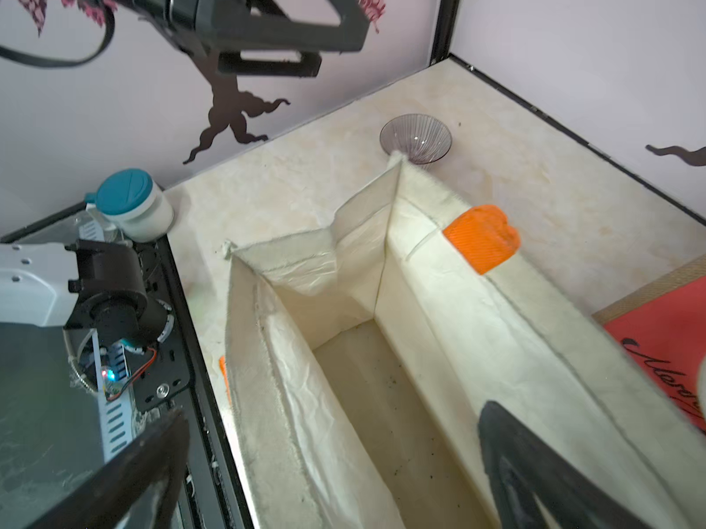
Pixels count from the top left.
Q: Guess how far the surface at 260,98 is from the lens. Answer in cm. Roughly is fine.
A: ~57 centimeters
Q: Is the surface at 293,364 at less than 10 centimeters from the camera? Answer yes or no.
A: no
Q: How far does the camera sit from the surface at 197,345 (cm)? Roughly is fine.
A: ~40 centimeters
